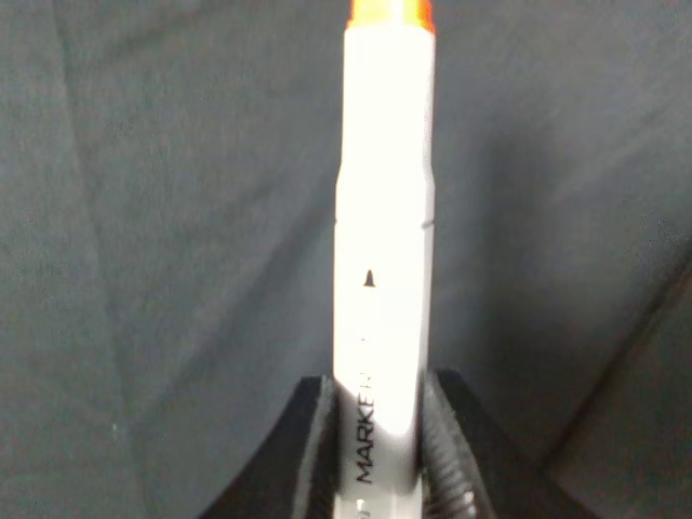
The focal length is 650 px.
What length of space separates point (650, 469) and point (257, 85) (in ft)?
0.607

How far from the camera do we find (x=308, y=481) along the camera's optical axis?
7.7 centimetres

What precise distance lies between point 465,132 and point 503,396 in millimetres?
90

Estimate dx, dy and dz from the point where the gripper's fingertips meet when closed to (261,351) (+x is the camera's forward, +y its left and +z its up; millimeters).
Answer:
(103, 35, -1)

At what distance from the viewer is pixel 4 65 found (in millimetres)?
214

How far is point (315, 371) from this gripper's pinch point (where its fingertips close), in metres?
0.105

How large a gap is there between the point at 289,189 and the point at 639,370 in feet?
0.433

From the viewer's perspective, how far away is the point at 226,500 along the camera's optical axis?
73mm

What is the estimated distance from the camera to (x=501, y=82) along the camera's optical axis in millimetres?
210

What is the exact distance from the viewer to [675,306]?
8.57 inches

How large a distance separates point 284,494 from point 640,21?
0.633ft

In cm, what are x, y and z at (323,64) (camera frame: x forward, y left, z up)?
(21.1, 0.9, 6.4)

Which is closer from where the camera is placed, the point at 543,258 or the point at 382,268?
the point at 382,268

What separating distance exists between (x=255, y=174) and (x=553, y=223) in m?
0.099

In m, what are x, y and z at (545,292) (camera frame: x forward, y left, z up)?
(0.220, -0.065, -0.010)

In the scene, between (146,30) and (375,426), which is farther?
(146,30)

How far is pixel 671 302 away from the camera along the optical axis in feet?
0.714

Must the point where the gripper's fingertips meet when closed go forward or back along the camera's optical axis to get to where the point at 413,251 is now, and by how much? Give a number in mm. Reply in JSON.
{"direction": "back", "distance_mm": 25}

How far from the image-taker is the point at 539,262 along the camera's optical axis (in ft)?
0.718

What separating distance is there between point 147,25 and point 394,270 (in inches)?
6.07

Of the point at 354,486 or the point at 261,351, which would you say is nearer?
the point at 354,486

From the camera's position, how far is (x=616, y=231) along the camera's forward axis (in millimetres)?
216

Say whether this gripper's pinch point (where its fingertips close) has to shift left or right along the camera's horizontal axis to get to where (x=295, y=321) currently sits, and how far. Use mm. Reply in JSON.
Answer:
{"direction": "left", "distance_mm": 22}

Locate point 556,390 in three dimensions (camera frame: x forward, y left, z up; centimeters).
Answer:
(22.4, -7.0, -4.3)

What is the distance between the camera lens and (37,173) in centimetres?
22.0
